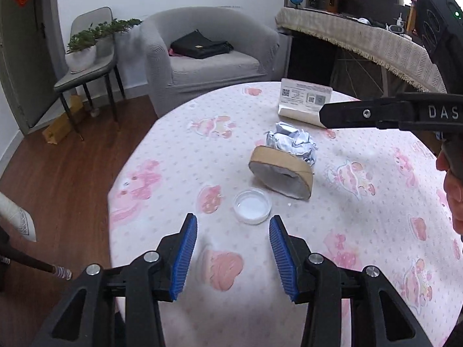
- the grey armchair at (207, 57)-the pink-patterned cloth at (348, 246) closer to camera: the pink-patterned cloth
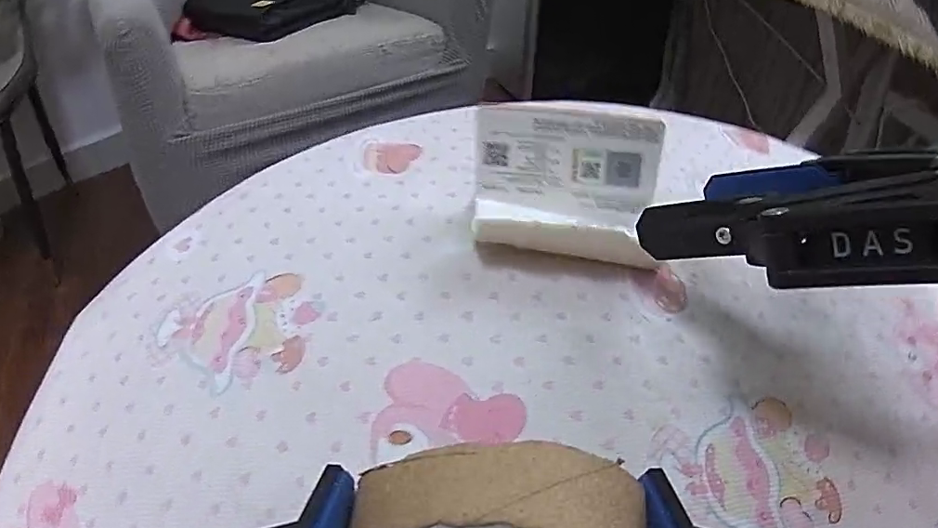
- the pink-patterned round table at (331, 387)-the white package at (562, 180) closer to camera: the pink-patterned round table
